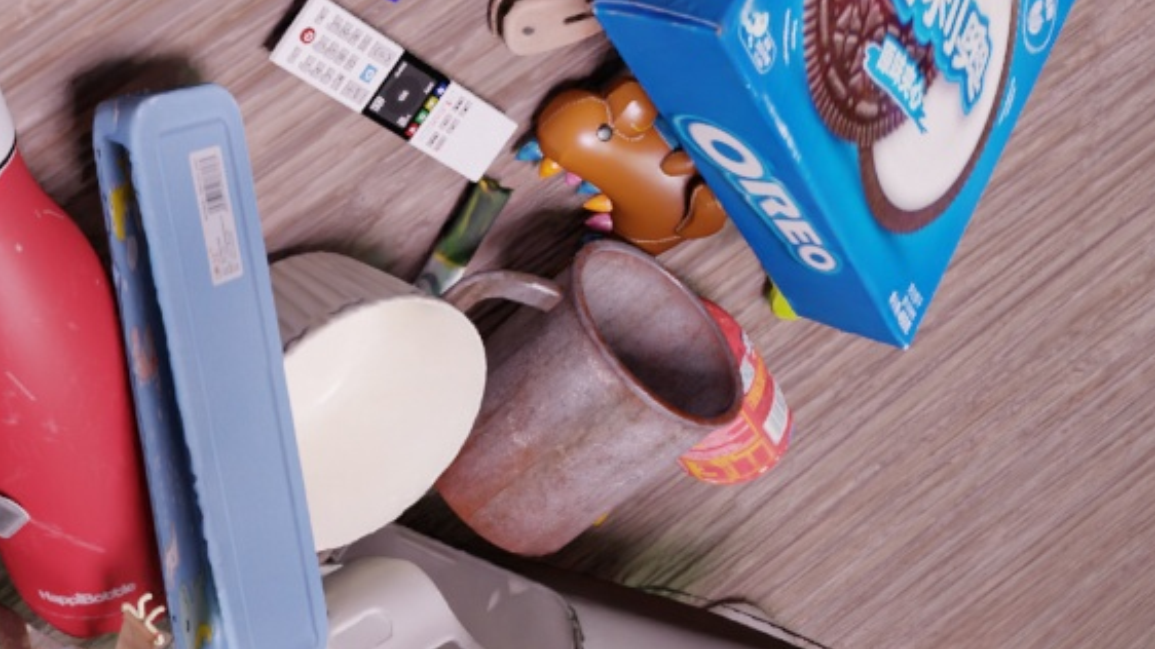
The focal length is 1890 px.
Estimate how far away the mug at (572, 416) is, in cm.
76.0
